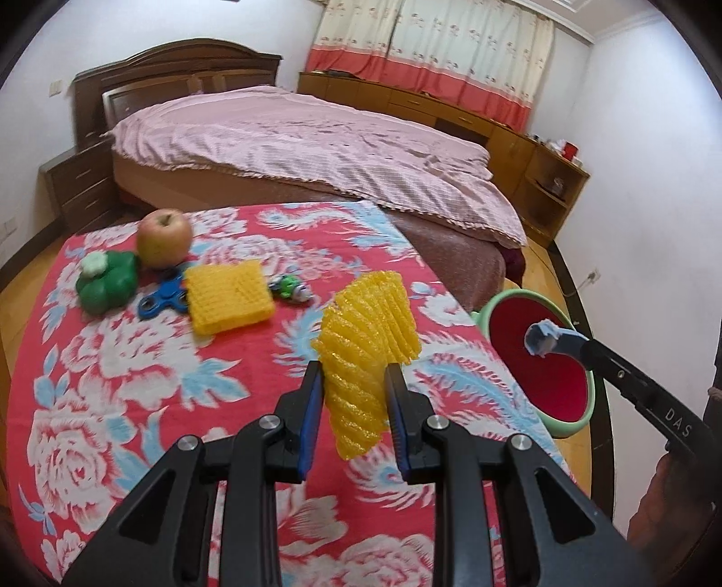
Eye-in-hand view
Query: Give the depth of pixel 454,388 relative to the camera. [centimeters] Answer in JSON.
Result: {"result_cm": 24.3}
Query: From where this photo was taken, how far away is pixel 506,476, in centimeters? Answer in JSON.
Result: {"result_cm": 5.8}
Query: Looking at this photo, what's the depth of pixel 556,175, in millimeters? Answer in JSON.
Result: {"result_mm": 1862}
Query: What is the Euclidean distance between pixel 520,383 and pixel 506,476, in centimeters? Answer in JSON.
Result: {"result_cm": 53.2}
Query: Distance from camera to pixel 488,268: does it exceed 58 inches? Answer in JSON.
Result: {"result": false}
